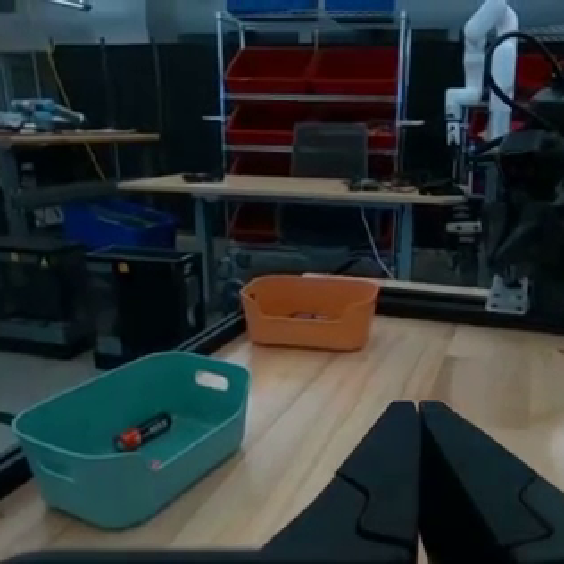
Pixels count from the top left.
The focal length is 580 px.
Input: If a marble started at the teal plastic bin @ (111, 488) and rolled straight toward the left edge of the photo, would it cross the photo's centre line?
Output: No.
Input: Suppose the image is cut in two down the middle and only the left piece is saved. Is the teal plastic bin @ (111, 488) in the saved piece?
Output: Yes.
